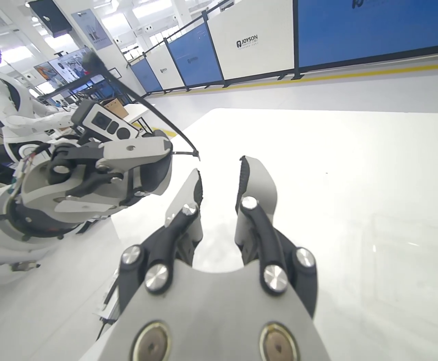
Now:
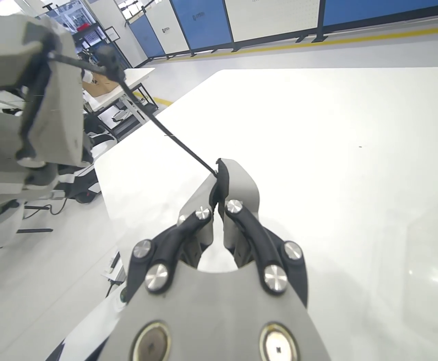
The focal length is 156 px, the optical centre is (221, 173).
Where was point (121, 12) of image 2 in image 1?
[124, 55]
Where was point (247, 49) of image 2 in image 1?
[236, 85]
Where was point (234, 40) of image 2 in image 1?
[225, 78]
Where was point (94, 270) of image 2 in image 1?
[85, 307]
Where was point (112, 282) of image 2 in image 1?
[104, 321]
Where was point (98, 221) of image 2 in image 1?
[92, 251]
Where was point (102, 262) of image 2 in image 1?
[95, 297]
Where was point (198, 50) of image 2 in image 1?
[193, 86]
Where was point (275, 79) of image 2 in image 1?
[261, 118]
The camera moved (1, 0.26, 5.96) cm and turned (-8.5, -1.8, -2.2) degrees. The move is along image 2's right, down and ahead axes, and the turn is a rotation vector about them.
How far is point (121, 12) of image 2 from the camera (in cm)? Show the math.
Match in image 1: (124, 55)
Lens distortion: small
Corrected for the turn = (124, 55) rotated by (8.5, 1.8, 2.2) degrees = (123, 12)
Shift in x = 123 - 121 = 2 px, too small to triangulate
Estimated depth ≈ 343.7 cm
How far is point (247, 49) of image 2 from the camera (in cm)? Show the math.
Match in image 1: (236, 85)
Lens distortion: small
Corrected for the turn = (236, 85) rotated by (8.5, 1.8, 2.2) degrees = (247, 52)
Shift in y = 52 - 49 = 3 px, too small to triangulate
Estimated depth ≈ 231.9 cm
